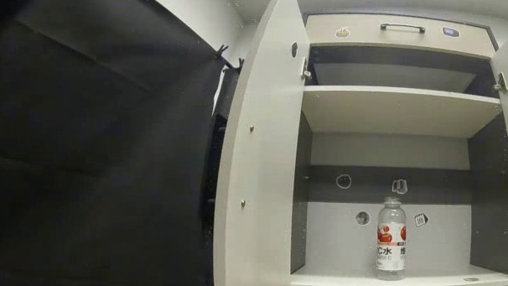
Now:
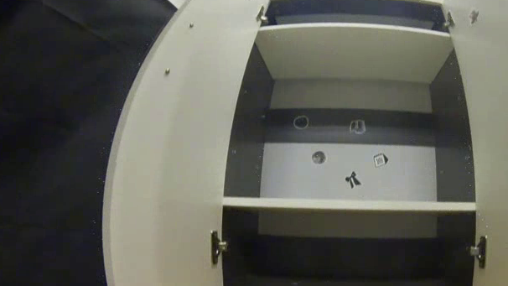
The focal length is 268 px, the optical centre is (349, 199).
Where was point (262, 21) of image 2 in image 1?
[306, 78]
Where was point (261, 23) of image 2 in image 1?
[306, 81]
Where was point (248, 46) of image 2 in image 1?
[297, 111]
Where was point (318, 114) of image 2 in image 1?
[361, 172]
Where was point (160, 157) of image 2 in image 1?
[249, 284]
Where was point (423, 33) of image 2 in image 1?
[474, 99]
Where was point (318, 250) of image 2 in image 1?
out of view
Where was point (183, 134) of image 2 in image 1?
[260, 249]
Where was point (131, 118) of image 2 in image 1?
[224, 270]
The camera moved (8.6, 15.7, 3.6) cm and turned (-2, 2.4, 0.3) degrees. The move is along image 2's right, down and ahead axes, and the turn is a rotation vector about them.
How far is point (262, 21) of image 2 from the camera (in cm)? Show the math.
Same point in image 1: (306, 78)
Lens distortion: too large to triangulate
Depth ≈ 48.4 cm
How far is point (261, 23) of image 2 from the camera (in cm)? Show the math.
Same point in image 1: (306, 81)
Lens distortion: too large to triangulate
Depth ≈ 49.0 cm
